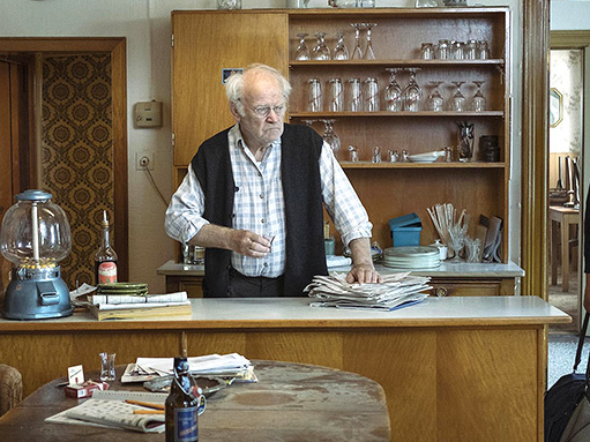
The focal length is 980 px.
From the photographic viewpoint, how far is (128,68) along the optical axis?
4.99 meters

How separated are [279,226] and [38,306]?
2.92 feet

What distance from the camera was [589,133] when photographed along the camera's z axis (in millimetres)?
7280

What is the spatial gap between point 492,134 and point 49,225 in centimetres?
275

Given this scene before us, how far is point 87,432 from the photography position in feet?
6.75

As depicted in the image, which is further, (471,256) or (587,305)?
(471,256)

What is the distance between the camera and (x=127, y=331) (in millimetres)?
2922

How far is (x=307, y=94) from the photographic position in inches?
194

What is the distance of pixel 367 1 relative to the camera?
479 centimetres

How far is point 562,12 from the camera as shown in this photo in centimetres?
743

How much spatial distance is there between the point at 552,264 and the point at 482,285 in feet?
14.8

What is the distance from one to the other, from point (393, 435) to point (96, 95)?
17.2ft

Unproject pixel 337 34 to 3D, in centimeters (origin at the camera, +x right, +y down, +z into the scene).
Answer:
(22, -95, 498)

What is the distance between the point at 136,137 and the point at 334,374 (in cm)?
276

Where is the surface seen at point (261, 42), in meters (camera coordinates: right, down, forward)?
(-0.16, -0.86, 4.68)

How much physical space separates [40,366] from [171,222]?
0.67 m

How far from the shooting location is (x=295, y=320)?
113 inches

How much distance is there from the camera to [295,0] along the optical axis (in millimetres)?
4783

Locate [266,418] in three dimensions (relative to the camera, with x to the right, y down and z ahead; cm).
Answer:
(-6, 44, 216)

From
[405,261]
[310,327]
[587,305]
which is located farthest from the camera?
[405,261]

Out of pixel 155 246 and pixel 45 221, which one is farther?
pixel 155 246

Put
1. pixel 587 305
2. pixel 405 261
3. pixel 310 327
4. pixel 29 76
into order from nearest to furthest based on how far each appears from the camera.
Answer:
pixel 310 327
pixel 587 305
pixel 405 261
pixel 29 76

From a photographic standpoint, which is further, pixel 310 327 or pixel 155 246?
pixel 155 246
